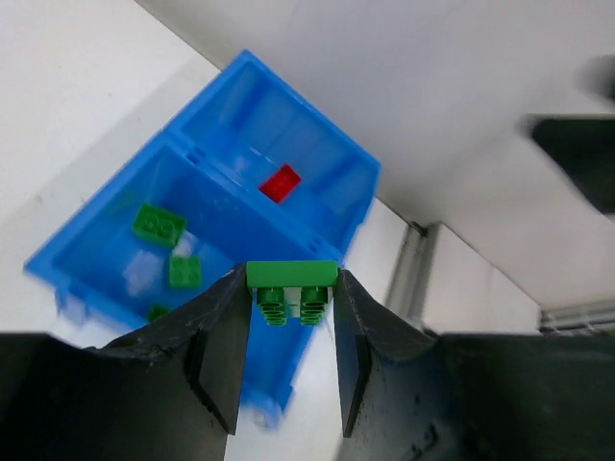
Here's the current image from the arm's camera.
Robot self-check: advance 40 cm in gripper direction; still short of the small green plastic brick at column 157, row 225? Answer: no
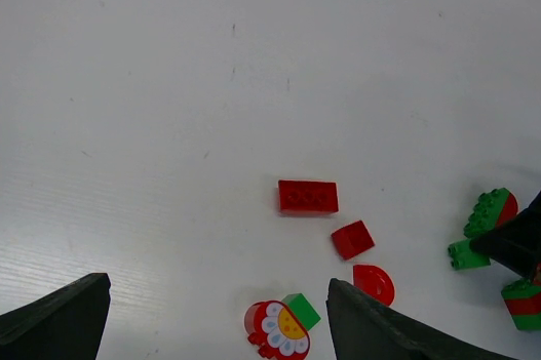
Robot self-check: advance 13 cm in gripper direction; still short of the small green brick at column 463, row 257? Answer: yes
